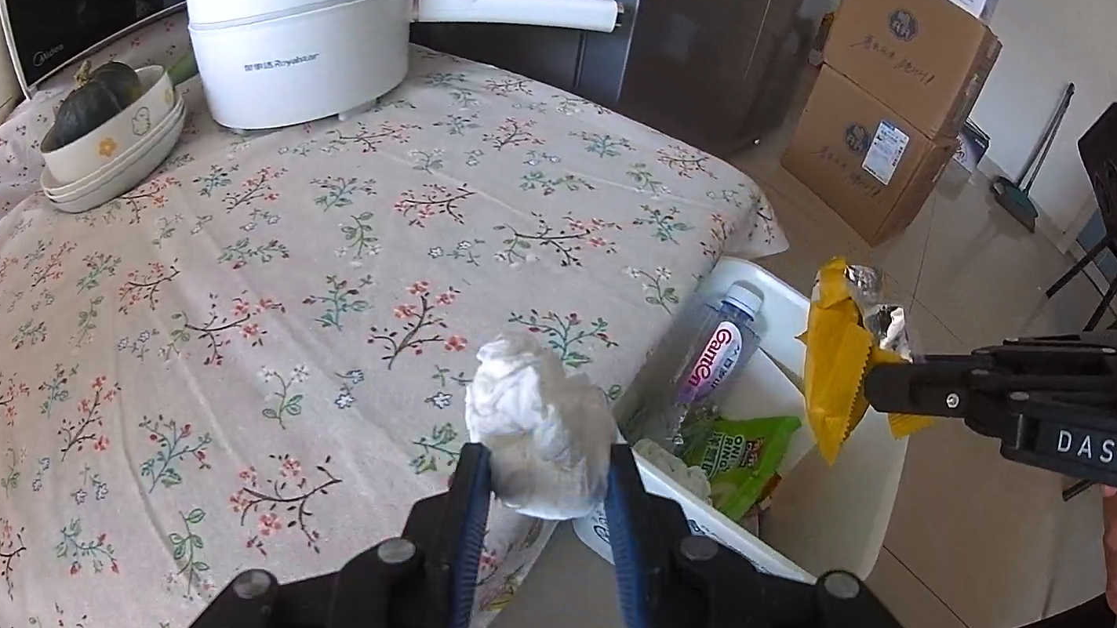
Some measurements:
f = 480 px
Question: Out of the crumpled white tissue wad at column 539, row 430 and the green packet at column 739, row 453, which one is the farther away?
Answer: the green packet

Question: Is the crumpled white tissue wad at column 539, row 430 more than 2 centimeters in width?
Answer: yep

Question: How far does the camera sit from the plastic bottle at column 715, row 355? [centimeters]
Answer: 37 centimeters

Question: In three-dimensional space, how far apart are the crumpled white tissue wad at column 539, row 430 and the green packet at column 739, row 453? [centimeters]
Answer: 34 centimeters

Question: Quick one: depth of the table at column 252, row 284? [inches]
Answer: 10 inches

